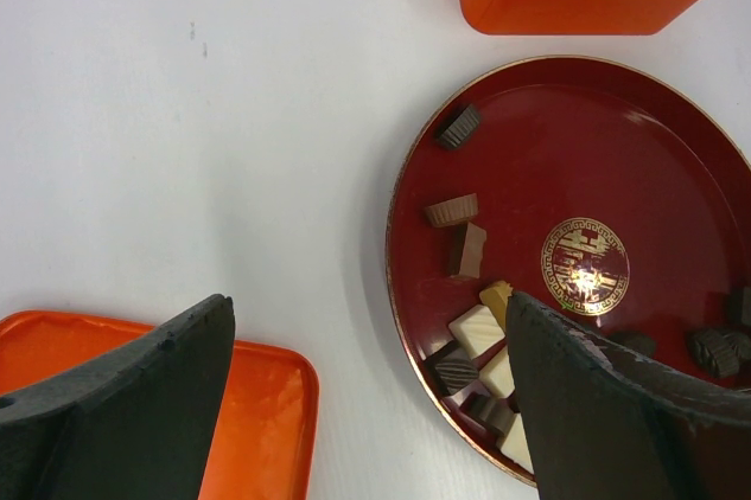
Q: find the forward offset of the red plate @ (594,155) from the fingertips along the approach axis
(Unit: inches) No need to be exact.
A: 8in
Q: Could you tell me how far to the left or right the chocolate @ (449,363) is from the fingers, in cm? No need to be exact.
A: 5cm right
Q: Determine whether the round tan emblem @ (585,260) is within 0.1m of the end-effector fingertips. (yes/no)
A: No
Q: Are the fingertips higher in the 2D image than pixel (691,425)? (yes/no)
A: Yes
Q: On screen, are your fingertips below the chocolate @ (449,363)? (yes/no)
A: No
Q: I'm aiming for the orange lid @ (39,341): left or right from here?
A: Left
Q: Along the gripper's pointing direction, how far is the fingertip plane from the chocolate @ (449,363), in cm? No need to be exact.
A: 6cm
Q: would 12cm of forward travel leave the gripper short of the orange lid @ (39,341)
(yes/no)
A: No
